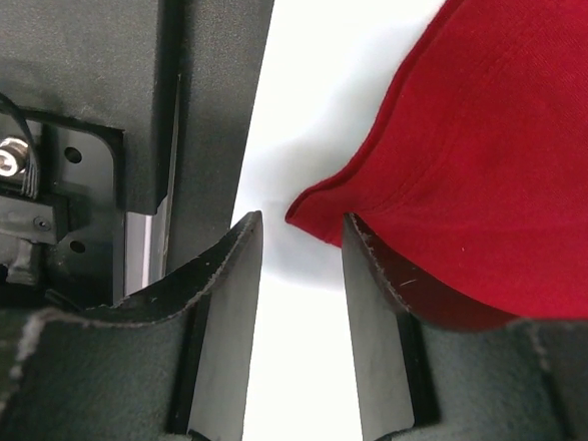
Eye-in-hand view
In camera coordinates, the small silver bolt at (7, 161) has a depth of 0.142 m.
The image puts the spot at (380, 70) at a depth of 0.144 m.
The camera sees the spot at (174, 429) at a depth of 0.062 m.
From the lens, the black rail at (84, 73) is about 0.141 m away.
In the depth comparison of the dark red t-shirt at (495, 164) and the spot at (269, 257), the closer one is the dark red t-shirt at (495, 164).
The distance from the camera to the spot at (217, 321) is 0.081 m.
Checking the spot at (237, 242) against the spot at (360, 132), the farther from the camera turns out to be the spot at (360, 132).
The spot at (302, 54) is at a depth of 0.143 m.
